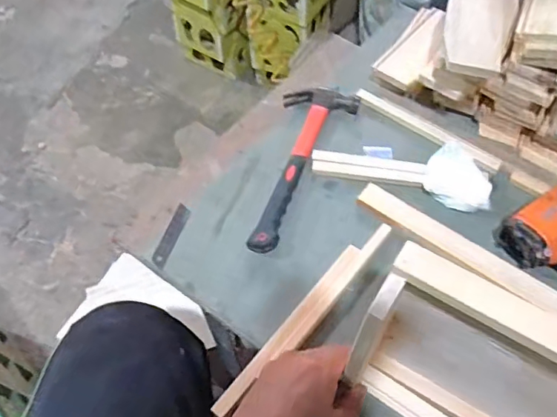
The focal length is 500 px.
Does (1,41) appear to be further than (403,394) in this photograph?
Yes

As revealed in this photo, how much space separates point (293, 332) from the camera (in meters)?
0.508

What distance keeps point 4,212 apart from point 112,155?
269 millimetres

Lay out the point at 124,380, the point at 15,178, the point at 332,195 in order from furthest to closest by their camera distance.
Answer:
the point at 15,178 → the point at 332,195 → the point at 124,380

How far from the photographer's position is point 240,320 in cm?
54.1

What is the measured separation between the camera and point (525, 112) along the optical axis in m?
0.620

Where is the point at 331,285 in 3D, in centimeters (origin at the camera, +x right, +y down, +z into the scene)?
(5.8, 8.4, 53.8)

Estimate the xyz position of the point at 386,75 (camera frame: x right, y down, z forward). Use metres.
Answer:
(0.153, -0.188, 0.701)

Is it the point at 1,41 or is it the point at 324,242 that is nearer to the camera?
the point at 324,242

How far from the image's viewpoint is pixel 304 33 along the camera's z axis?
1.205 meters

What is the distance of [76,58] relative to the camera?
4.856ft

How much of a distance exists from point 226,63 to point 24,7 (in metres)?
0.667

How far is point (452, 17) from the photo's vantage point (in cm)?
60.0

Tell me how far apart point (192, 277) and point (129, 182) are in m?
0.749

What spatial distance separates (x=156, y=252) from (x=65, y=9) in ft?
4.281

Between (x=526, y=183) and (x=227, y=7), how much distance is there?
89.7 cm

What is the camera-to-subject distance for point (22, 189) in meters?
1.244

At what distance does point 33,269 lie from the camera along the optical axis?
112.4 centimetres

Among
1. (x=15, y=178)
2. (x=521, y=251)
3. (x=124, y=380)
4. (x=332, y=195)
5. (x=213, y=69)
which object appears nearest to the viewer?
(x=124, y=380)

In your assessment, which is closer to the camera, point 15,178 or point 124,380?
point 124,380

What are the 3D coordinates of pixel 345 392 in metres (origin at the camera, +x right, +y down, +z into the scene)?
(0.059, 0.162, 0.434)

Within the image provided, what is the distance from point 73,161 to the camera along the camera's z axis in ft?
4.206

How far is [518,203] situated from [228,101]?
0.978 metres
